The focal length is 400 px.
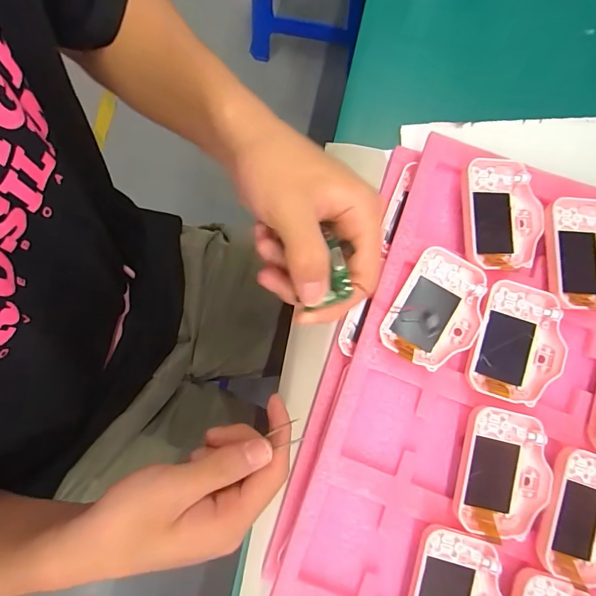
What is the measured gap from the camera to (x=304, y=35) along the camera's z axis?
104.3 centimetres

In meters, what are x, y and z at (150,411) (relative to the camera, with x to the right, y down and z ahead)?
(-0.159, 0.123, 0.432)

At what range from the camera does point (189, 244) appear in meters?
0.507

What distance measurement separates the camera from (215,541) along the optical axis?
0.238 meters

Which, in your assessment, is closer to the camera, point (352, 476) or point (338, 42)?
point (352, 476)

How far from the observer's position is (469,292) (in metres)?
0.299

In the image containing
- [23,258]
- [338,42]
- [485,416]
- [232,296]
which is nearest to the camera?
[23,258]

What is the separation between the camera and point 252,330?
0.508 meters

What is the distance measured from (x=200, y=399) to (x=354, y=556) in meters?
0.320

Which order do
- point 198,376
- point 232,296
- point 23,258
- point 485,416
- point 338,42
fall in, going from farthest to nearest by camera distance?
point 338,42
point 198,376
point 232,296
point 485,416
point 23,258

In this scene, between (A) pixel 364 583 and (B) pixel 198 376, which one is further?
(B) pixel 198 376

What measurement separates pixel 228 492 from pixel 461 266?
0.741 feet

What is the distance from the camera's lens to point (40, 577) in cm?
23.6

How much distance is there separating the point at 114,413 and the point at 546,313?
0.402 metres

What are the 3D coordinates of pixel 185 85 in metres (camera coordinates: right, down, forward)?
(-0.080, -0.151, 0.284)

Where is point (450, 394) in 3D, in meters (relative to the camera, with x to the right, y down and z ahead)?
(0.113, 0.072, 0.297)

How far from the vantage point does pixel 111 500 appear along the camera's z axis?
0.234 metres

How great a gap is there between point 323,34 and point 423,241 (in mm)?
970

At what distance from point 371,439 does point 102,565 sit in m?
0.186

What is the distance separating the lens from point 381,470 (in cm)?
29.1

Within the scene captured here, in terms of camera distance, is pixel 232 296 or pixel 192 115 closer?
pixel 192 115

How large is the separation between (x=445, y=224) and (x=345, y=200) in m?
0.127

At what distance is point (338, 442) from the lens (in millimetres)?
290
